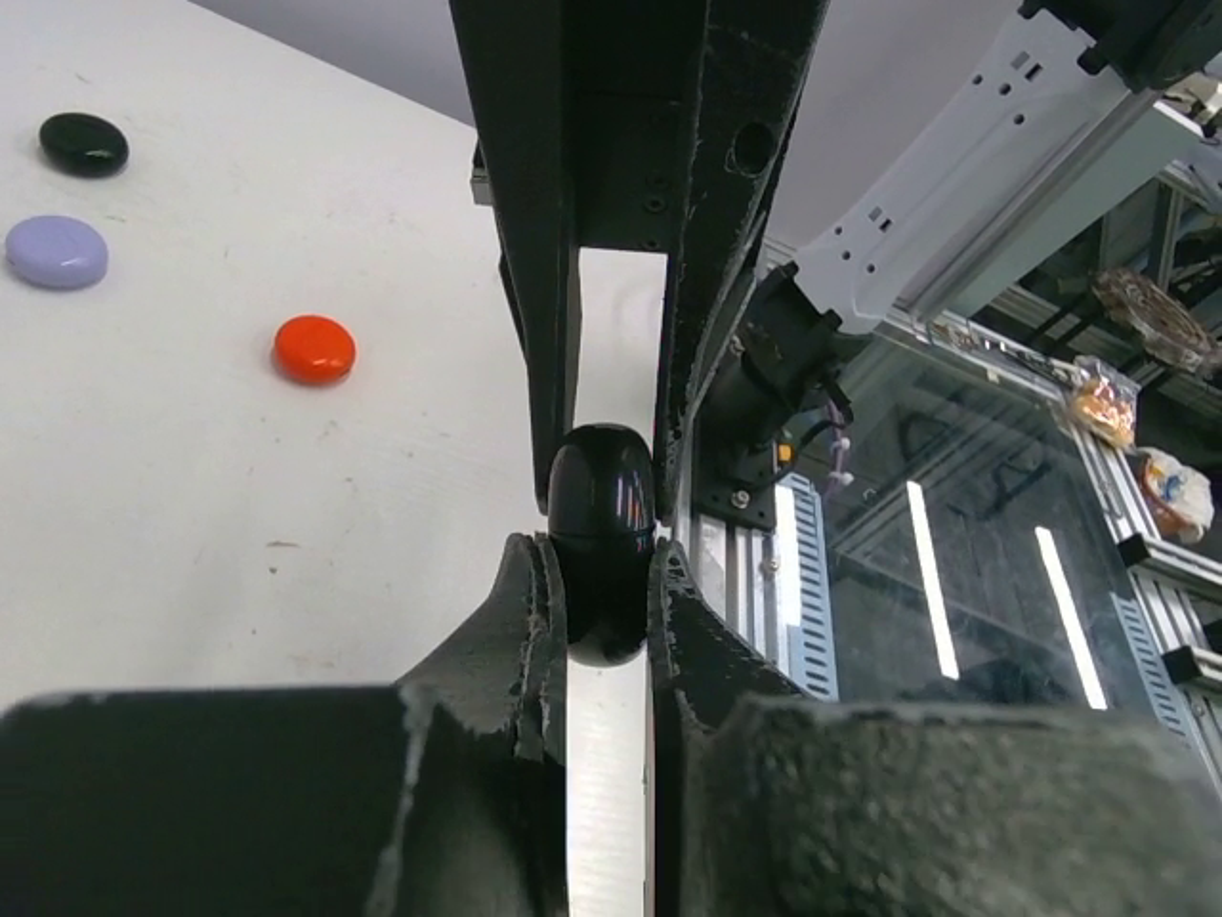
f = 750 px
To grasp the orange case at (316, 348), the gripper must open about 5.0 cm.
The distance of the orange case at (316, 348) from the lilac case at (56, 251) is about 15.3 cm.
